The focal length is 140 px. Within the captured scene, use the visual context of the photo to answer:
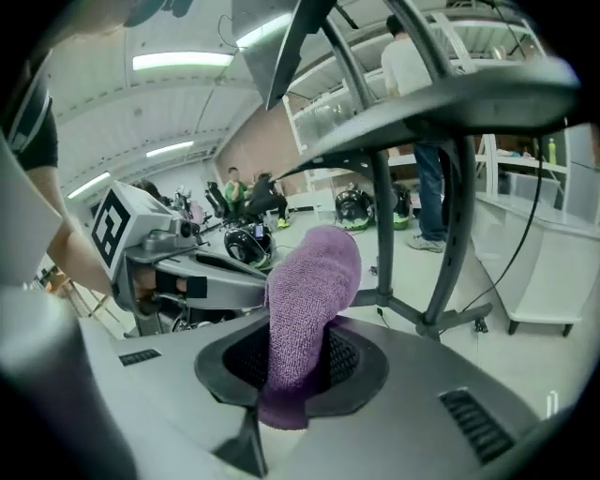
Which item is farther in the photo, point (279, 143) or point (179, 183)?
point (179, 183)

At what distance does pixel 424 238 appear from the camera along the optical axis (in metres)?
0.77

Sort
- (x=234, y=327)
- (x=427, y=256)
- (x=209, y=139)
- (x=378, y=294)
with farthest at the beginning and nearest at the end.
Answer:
(x=209, y=139)
(x=427, y=256)
(x=378, y=294)
(x=234, y=327)

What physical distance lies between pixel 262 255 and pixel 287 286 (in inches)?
42.75

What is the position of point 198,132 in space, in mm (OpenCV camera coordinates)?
(-2749, -3044, 2888)

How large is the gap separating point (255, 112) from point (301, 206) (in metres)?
2.54

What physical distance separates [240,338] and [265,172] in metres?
3.75

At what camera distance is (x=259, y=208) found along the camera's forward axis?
91.07 inches

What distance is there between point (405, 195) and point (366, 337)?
137.0cm

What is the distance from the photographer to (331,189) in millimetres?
2311

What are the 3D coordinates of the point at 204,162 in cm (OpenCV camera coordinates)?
(-347.3, -298.5, 439.5)

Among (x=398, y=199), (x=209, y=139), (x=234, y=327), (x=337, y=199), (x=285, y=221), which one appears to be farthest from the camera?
(x=209, y=139)

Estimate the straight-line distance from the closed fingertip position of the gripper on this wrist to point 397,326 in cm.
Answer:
60.9

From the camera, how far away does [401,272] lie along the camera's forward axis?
69.6 centimetres

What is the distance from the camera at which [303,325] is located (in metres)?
0.08

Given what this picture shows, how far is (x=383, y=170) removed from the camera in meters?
0.30

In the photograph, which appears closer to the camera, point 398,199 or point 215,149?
point 398,199

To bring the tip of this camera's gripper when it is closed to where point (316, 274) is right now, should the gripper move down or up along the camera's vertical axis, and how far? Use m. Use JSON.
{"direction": "up", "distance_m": 0.031}

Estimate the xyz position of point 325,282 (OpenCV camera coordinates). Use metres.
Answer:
(0.019, 0.028, 0.092)

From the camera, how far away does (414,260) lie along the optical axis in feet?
2.40

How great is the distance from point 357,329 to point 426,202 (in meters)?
0.96

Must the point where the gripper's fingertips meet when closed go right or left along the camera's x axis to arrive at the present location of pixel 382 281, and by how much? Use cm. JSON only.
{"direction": "right", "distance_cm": 31.2}

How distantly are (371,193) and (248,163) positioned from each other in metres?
3.44

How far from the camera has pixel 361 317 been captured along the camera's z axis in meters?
0.55

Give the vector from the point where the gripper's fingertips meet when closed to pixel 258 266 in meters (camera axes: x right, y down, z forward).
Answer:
(-0.298, 0.147, 0.985)

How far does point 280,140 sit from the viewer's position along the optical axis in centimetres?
256.0

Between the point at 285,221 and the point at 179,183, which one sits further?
the point at 179,183
